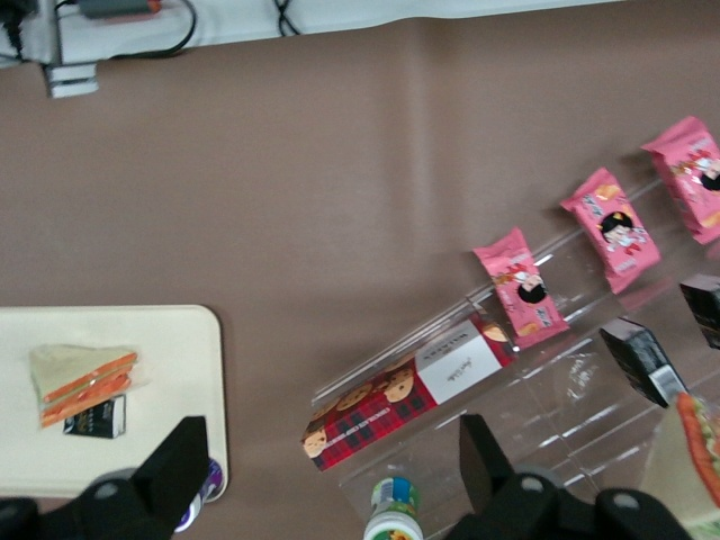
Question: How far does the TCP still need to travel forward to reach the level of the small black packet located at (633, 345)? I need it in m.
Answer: about 0.220 m

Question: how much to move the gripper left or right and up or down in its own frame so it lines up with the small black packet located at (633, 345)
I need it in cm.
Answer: 24.4 cm to the right / 4.1 cm down

